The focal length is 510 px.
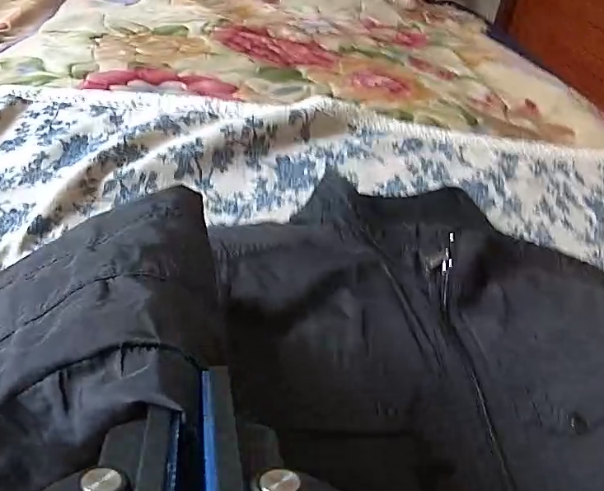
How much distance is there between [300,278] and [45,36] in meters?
0.613

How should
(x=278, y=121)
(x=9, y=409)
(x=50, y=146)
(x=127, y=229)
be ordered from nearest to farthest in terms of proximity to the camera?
(x=9, y=409) → (x=127, y=229) → (x=50, y=146) → (x=278, y=121)

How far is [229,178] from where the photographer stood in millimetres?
480

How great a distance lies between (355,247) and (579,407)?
0.233 metres

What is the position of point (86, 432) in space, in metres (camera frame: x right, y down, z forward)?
(-0.051, 0.047, 0.110)

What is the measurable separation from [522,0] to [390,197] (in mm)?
1349

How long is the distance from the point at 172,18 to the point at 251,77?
29.7 centimetres

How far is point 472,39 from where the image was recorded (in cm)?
121.0

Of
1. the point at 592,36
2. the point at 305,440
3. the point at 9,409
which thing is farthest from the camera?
the point at 592,36

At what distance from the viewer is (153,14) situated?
2.799 feet

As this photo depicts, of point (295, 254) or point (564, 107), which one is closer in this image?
point (295, 254)

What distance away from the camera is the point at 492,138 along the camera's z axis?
2.332 feet

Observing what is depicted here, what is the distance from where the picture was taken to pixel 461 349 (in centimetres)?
36.8

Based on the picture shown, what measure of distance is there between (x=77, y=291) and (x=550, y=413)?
1.148 ft

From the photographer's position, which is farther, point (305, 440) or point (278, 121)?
point (278, 121)

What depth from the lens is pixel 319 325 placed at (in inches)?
13.42

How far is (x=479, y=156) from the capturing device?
0.654 meters

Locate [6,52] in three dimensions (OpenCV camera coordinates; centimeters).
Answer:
(-42.1, -29.1, 61.2)

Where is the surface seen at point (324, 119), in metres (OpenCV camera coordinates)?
(0.030, -0.150, 0.596)

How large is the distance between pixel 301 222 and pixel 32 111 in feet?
1.067

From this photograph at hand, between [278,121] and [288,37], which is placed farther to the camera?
[288,37]

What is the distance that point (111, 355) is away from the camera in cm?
11.8

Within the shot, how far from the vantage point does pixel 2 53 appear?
0.610m
